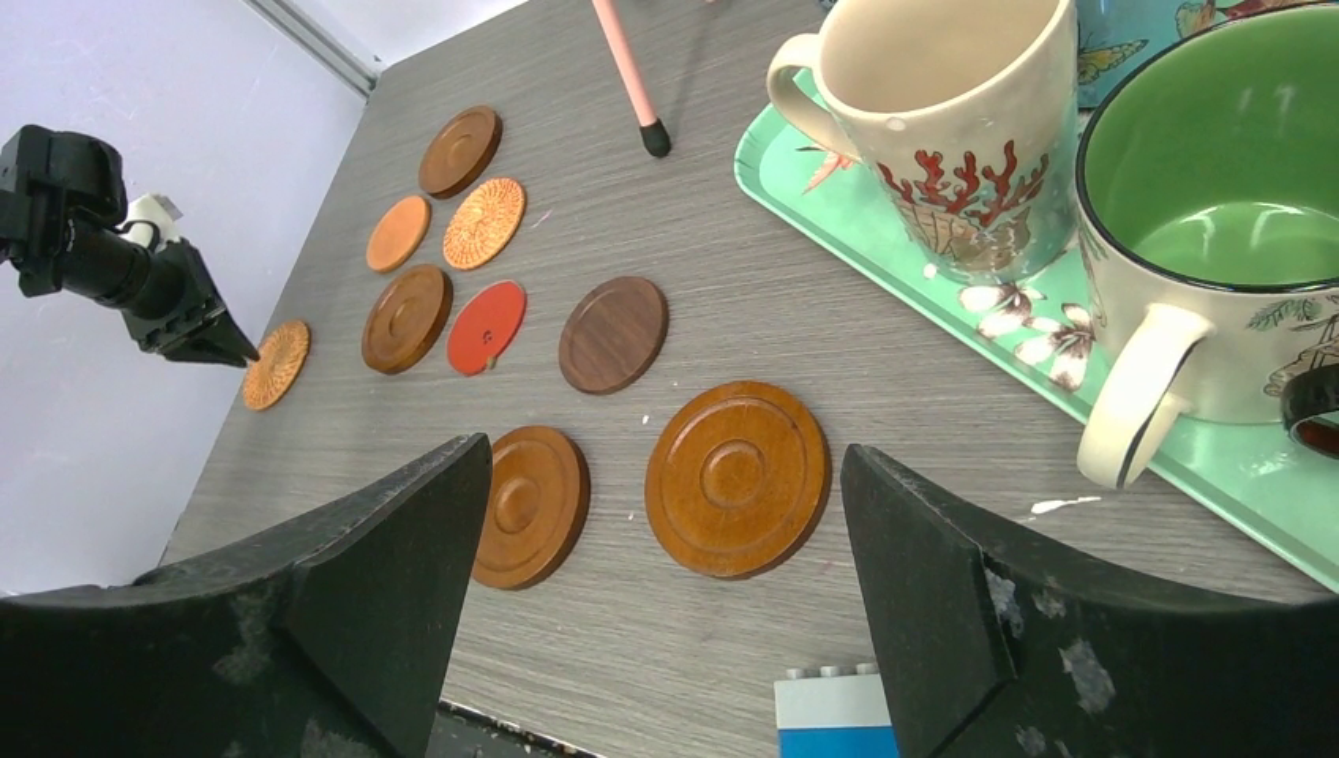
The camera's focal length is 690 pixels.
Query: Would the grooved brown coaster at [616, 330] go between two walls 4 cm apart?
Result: nope
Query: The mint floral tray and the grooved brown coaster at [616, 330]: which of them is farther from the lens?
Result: the grooved brown coaster
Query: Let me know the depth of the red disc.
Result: 55.9 cm
